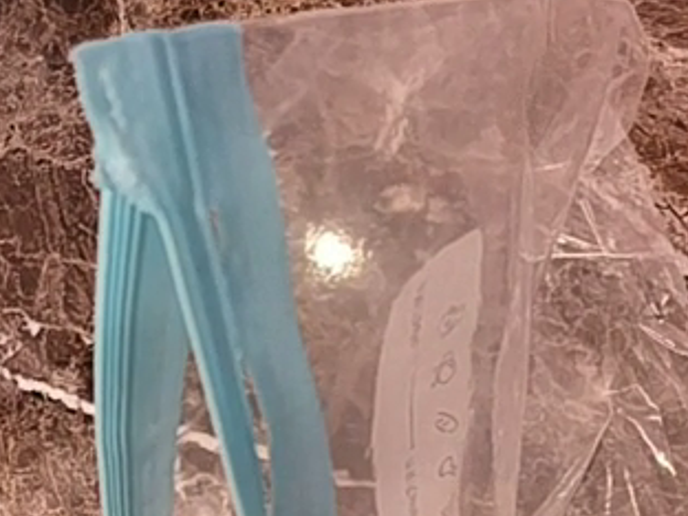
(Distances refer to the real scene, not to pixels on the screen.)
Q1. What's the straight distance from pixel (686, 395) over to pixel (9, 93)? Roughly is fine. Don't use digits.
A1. thirteen inches

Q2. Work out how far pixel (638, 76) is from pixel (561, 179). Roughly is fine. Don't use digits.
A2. two inches

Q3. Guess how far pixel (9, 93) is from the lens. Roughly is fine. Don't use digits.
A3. fourteen inches

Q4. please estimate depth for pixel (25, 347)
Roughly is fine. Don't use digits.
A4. twelve inches

